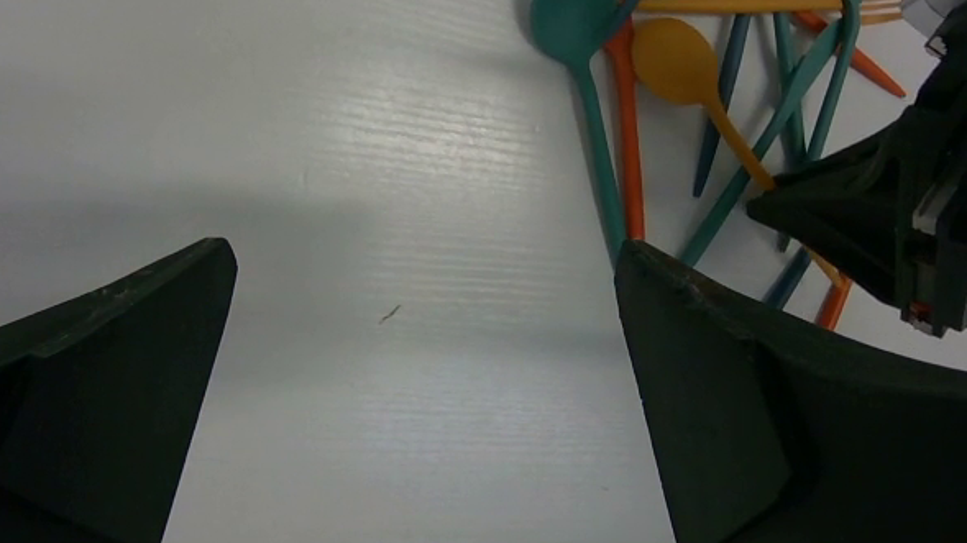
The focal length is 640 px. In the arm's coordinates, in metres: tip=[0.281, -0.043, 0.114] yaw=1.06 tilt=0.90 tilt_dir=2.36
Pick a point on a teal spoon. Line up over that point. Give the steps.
Teal spoon: at (575, 5)
Where the gripper would land: (338, 215)
Gap right in the image ~ 0.102 m
Gap up in the image ~ 0.090 m
Image right, in the arm's axes = (cos(yaw), sin(yaw)) = (cos(1.06), sin(1.06)) = (0.489, 0.872)
Image up, in the arm's axes = (-sin(yaw), cos(yaw)) = (-0.872, 0.489)
Move = gap right * image right + gap up * image up = 0.102 * (0.489, 0.872) + 0.090 * (-0.872, 0.489) = (-0.029, 0.133) m
New position = tip + move = (0.281, -0.043) + (-0.029, 0.133) = (0.252, 0.090) m
Length of the move = sqrt((-0.029)**2 + 0.133**2) = 0.136 m
Lined up already (within 0.02 m)? 0.136 >= 0.02, so no
